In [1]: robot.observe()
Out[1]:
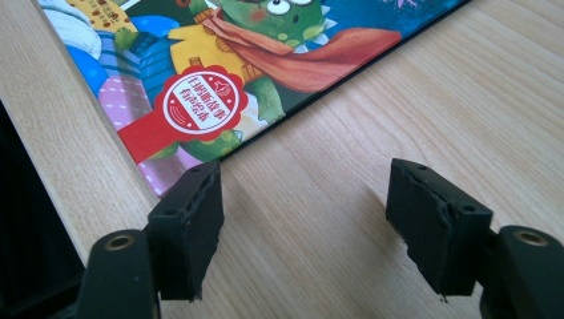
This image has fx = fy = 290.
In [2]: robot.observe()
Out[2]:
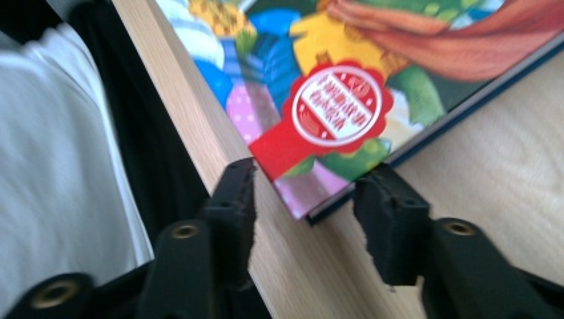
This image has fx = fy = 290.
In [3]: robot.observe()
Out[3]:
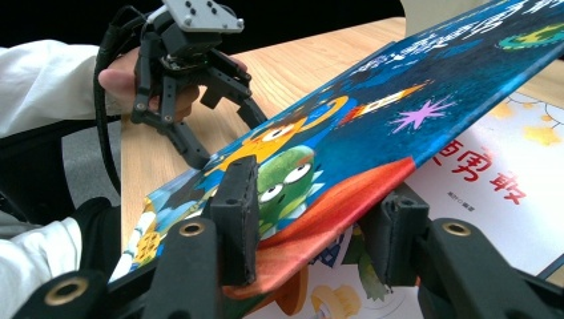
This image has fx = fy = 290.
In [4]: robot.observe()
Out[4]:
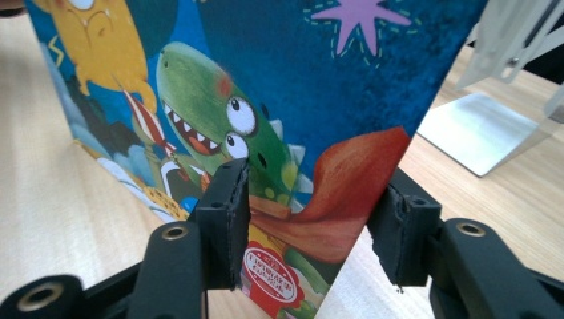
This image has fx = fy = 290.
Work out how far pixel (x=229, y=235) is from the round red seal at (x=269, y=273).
6.2 cm.
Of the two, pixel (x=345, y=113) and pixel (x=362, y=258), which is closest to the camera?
Pixel (x=345, y=113).
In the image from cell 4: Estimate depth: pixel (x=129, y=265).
16.1 cm.
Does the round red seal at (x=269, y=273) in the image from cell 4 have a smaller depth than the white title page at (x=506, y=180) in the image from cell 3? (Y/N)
Y.
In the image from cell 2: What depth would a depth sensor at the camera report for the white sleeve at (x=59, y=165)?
19.5 cm.
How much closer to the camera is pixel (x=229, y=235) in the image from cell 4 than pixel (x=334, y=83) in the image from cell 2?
4.1 cm.
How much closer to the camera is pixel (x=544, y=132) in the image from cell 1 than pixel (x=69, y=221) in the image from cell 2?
6.5 cm.
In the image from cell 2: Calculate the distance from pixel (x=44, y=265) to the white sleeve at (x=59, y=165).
6.5 cm.
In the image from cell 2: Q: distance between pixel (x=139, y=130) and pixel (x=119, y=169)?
3.4 cm.
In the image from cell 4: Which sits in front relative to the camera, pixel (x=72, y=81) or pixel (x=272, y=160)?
Pixel (x=272, y=160).
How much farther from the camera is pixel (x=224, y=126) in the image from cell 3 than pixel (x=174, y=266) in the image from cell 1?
29.2 cm.
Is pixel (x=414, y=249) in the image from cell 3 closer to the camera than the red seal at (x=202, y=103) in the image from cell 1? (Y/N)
Y.
